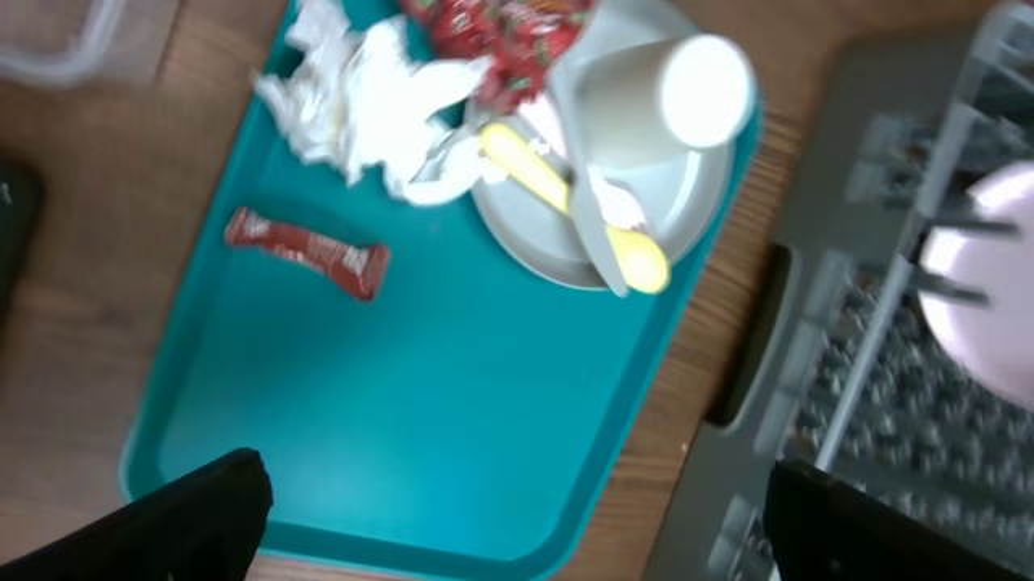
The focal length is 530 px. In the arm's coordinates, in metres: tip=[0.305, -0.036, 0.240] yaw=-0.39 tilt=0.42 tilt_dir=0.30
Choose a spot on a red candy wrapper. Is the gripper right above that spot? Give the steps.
Red candy wrapper: at (353, 267)
Going straight down, the gripper lands at: (386, 272)
Offset right in the image ≈ -0.020 m
Offset up in the image ≈ 0.007 m
Image right, in the arm's axes = (cos(yaw), sin(yaw)) = (cos(-0.39), sin(-0.39)) = (0.925, -0.380)
Image up, in the arm's axes = (-sin(yaw), cos(yaw)) = (0.380, 0.925)
Move = offset right * image right + offset up * image up = -0.020 * (0.925, -0.380) + 0.007 * (0.380, 0.925) = (-0.016, 0.014) m
Goal = tip + move = (0.305, -0.036) + (-0.016, 0.014) = (0.289, -0.022) m
Length of the move = sqrt((-0.016)^2 + 0.014^2) = 0.021 m
Lined up (within 0.02 m)? 0.021 >= 0.02, so no
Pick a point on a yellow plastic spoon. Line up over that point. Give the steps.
Yellow plastic spoon: at (504, 146)
Going straight down, the gripper lands at: (386, 272)
Offset right in the image ≈ 0.071 m
Offset up in the image ≈ 0.077 m
Image right, in the arm's axes = (cos(yaw), sin(yaw)) = (cos(-0.39), sin(-0.39)) = (0.925, -0.380)
Image up, in the arm's axes = (-sin(yaw), cos(yaw)) = (0.380, 0.925)
Move = offset right * image right + offset up * image up = 0.071 * (0.925, -0.380) + 0.077 * (0.380, 0.925) = (0.095, 0.044) m
Goal = tip + move = (0.305, -0.036) + (0.095, 0.044) = (0.400, 0.008) m
Length of the move = sqrt(0.095^2 + 0.044^2) = 0.105 m
Lined up before moving (within 0.02 m)? 0.105 >= 0.02, so no
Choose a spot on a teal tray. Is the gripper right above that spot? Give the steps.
Teal tray: at (432, 404)
Going straight down, the gripper lands at: (386, 272)
Offset right in the image ≈ 0.027 m
Offset up in the image ≈ -0.089 m
Image right, in the arm's axes = (cos(yaw), sin(yaw)) = (cos(-0.39), sin(-0.39)) = (0.925, -0.380)
Image up, in the arm's axes = (-sin(yaw), cos(yaw)) = (0.380, 0.925)
Move = offset right * image right + offset up * image up = 0.027 * (0.925, -0.380) + (-0.089) * (0.380, 0.925) = (-0.009, -0.093) m
Goal = tip + move = (0.305, -0.036) + (-0.009, -0.093) = (0.296, -0.129) m
Length of the move = sqrt((-0.009)^2 + (-0.093)^2) = 0.093 m
Lined up (within 0.02 m)? 0.093 >= 0.02, so no
